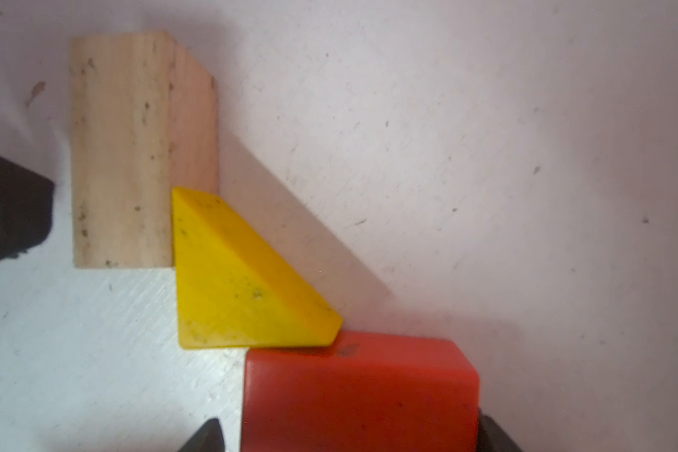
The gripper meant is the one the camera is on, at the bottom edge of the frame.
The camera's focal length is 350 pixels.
To center on the plain wood brick @ column 120, row 152, the arm must translate left.
To center on the yellow wedge @ column 237, row 285, the arm must translate left.
The end effector points straight at the red brick @ column 360, row 413 after shifting 0.001 m to the right and 0.012 m up.
The up/down offset of the plain wood brick @ column 120, row 152 from the tool axis, in the gripper's own frame, is 0.066 m up.
The plain wood brick @ column 120, row 152 lies ahead of the gripper tips, along the gripper axis, by 0.029 m.
Along where the gripper points, the separation between its tips and the yellow wedge @ column 237, row 285 is 0.013 m.
